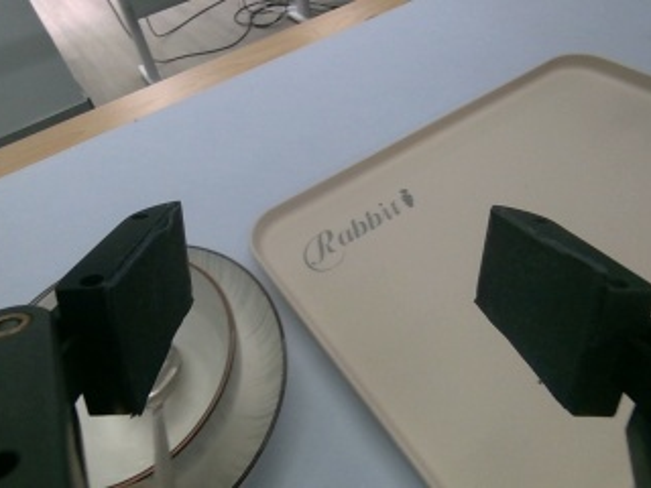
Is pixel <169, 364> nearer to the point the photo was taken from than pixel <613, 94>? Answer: Yes.
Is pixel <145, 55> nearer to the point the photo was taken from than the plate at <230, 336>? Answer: No.
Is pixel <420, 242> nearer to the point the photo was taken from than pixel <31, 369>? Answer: No.
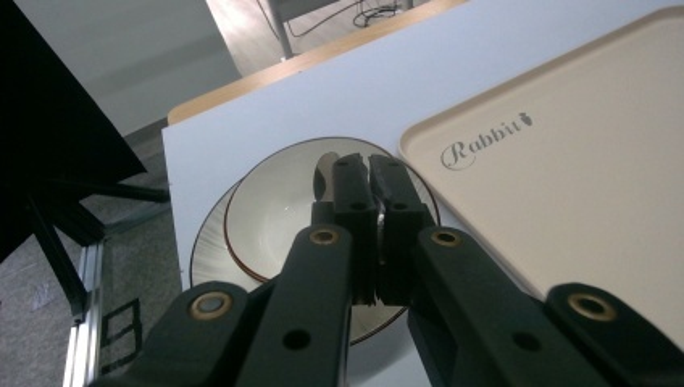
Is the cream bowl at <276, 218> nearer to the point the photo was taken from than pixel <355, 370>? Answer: No.
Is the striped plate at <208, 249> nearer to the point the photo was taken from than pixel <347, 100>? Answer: Yes.
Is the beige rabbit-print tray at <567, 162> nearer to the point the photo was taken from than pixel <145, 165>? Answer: Yes.
